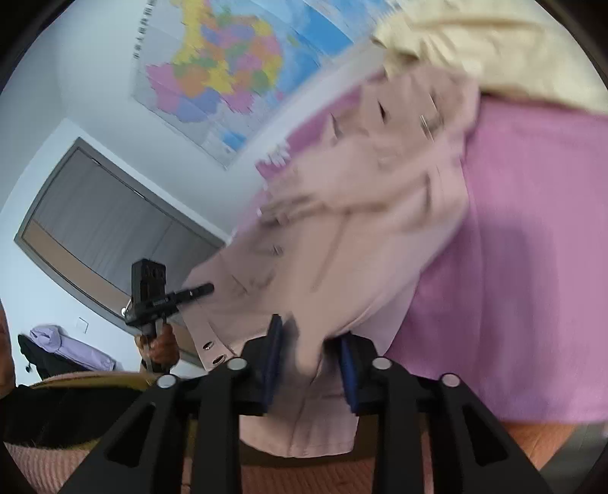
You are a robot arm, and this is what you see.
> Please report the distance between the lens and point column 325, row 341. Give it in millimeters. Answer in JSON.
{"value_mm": 102}
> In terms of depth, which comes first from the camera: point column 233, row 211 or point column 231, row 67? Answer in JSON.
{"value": "point column 231, row 67"}
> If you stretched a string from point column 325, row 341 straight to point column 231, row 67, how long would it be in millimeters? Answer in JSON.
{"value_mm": 752}
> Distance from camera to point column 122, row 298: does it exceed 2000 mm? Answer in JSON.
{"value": false}
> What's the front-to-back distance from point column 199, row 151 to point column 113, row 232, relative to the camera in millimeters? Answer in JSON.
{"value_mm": 339}
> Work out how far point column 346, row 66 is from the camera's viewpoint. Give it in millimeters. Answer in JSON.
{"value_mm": 422}
